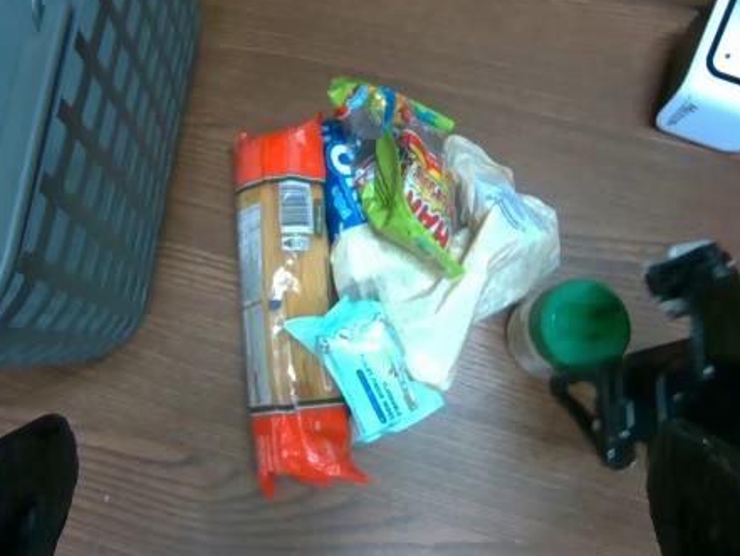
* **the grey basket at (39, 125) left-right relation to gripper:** Left
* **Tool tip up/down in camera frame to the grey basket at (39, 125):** Up
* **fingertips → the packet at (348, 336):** 30 cm
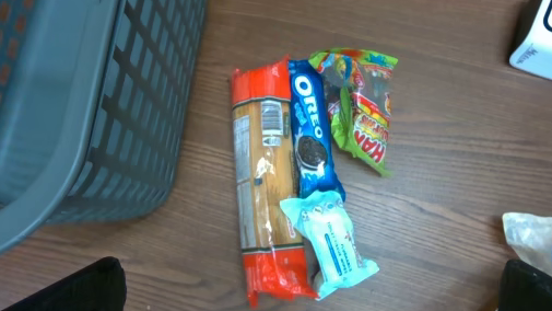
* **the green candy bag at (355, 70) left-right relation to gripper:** Right
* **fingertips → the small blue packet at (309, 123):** 36 cm
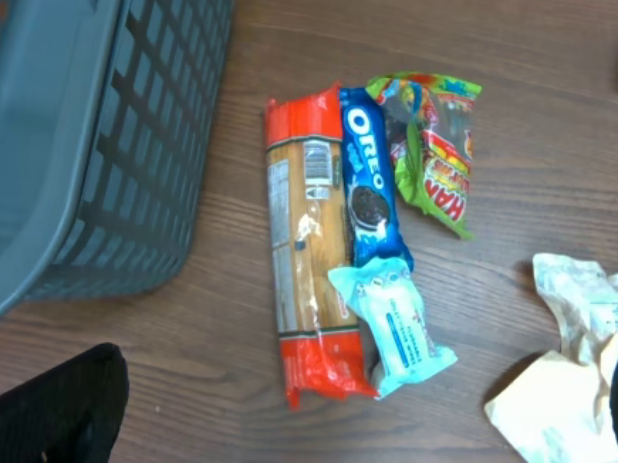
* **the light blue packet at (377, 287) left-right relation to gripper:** Right
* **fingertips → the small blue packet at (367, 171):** 36 cm
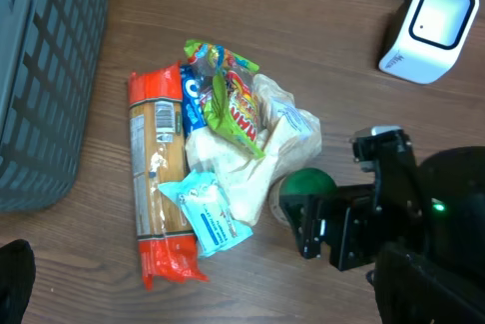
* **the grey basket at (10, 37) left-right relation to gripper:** Left
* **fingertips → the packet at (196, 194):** 30 cm
